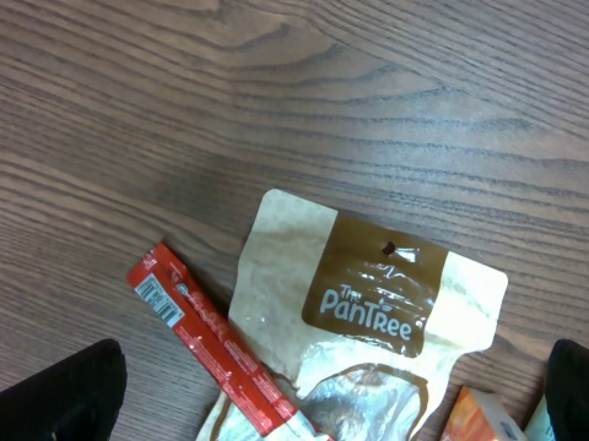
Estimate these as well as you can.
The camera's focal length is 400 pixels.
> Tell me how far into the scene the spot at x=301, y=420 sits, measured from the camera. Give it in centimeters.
22.0
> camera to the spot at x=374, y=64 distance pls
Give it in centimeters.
21.9
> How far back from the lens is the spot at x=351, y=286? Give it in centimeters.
22.0
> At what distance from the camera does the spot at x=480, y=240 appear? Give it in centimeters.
23.0
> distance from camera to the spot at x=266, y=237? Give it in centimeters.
23.2
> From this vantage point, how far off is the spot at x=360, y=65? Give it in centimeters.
21.9
